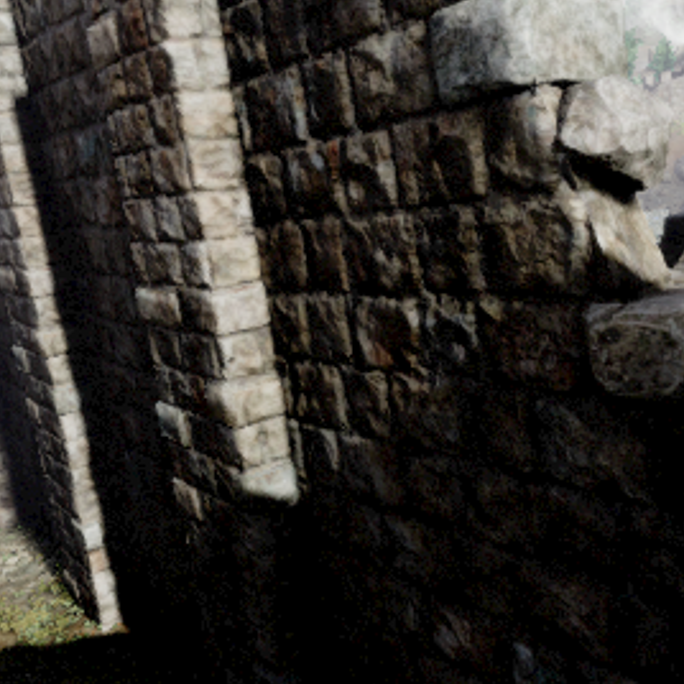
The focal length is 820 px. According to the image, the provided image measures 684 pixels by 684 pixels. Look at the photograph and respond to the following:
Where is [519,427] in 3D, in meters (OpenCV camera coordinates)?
(0.92, 0.45, 4.17)

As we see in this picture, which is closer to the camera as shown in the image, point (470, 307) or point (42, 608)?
point (470, 307)

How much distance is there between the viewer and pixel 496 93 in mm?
3819

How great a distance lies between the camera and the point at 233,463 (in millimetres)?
6032

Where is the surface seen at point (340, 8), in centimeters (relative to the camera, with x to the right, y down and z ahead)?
(0, -185, 461)

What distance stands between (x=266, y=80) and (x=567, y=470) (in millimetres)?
3128

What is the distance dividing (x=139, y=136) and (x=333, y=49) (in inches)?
77.9

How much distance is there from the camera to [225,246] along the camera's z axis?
5.73 metres

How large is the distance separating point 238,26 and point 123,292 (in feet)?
11.1

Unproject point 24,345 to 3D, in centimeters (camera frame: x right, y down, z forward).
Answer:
(-378, 6, 996)

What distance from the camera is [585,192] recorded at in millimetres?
3626

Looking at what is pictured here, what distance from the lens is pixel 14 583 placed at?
38.8ft

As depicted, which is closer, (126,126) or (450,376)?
(450,376)

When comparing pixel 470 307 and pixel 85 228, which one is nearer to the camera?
pixel 470 307

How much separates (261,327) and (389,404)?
1347 mm

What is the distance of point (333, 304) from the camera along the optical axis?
17.3 feet

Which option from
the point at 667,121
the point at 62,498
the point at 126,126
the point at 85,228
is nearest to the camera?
the point at 667,121

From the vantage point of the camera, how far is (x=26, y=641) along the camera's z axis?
10.1 m

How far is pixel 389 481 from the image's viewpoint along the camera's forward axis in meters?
5.20

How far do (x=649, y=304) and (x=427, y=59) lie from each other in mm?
1712

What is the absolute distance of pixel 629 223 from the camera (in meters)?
3.83

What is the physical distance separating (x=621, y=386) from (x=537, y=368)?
0.51m

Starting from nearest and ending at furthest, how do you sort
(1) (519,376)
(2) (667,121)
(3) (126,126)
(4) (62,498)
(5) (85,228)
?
(2) (667,121)
(1) (519,376)
(3) (126,126)
(5) (85,228)
(4) (62,498)
